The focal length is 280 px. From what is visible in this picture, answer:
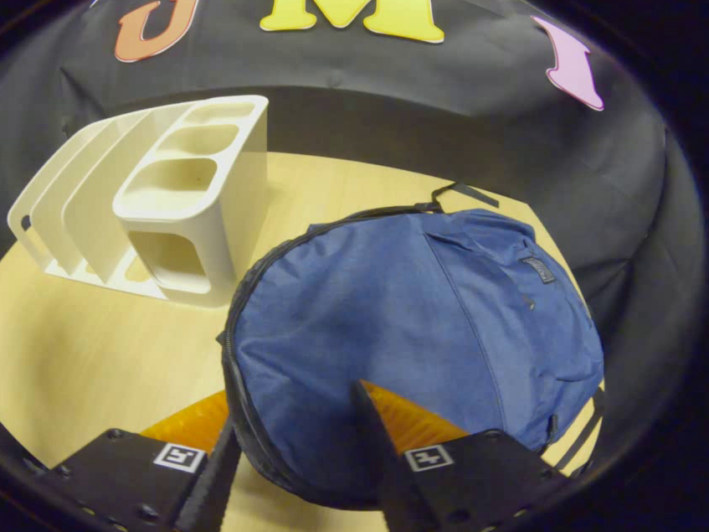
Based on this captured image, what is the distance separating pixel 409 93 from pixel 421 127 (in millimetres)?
92

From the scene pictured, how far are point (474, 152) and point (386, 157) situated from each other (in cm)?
21.0

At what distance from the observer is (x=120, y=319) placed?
0.840 feet

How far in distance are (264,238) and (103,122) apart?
421mm

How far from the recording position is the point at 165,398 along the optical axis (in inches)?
8.29

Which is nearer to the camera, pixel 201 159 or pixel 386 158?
pixel 201 159

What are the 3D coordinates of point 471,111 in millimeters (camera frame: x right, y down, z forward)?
(267, -368, 461)

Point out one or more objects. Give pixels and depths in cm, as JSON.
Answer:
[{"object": "wooden bench", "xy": [85, 357], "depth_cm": 21.4}]

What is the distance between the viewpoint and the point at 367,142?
571 mm

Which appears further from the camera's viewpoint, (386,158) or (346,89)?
(386,158)

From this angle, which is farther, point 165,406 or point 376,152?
point 376,152

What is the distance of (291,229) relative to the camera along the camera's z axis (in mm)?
414

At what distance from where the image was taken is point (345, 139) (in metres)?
0.572

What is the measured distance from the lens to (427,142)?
1.809ft

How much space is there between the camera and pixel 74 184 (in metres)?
0.250

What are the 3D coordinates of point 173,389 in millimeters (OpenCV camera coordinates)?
(-188, 149, 220)

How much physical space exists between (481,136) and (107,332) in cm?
78.9

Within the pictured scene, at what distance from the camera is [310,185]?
0.519m
